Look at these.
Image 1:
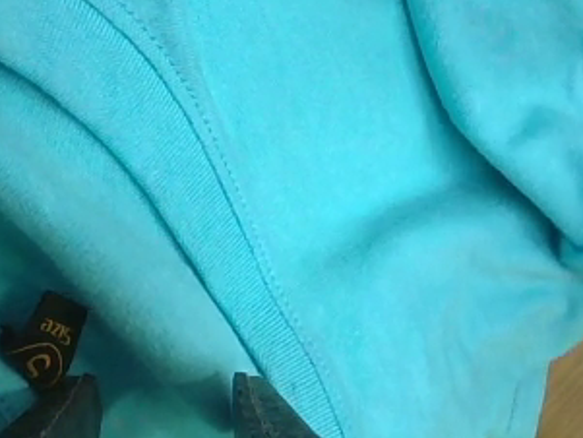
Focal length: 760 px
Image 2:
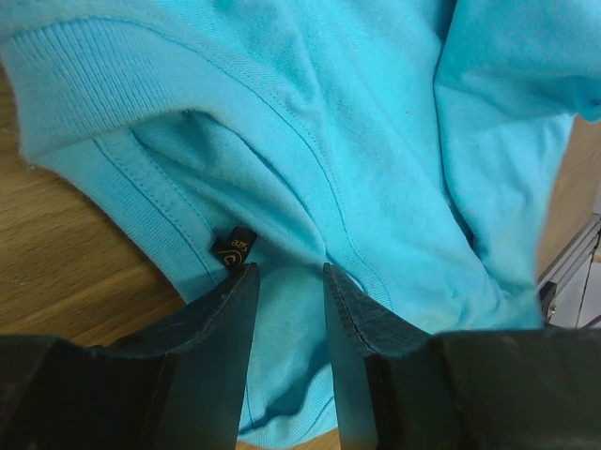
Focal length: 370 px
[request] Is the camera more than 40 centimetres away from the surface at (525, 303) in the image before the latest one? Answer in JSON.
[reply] {"estimate": false}
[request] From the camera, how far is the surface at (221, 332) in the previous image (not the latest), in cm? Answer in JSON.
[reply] {"estimate_cm": 15.2}
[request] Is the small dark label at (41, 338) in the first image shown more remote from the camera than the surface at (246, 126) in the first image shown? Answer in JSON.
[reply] {"estimate": false}
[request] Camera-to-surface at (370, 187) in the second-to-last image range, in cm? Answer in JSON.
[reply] {"estimate_cm": 19.7}
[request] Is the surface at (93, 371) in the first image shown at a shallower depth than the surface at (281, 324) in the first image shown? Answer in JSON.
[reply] {"estimate": true}
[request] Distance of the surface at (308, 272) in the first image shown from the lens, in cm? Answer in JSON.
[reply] {"estimate_cm": 17.9}
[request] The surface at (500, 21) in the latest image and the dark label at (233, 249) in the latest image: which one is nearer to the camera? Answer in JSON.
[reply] {"estimate": "dark label at (233, 249) in the latest image"}
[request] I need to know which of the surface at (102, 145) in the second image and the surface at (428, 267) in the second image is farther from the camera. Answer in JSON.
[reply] {"estimate": "surface at (428, 267) in the second image"}
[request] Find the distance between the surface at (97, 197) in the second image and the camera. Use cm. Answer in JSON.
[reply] {"estimate_cm": 10.5}
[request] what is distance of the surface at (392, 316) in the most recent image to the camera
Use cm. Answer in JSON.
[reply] {"estimate_cm": 9.0}
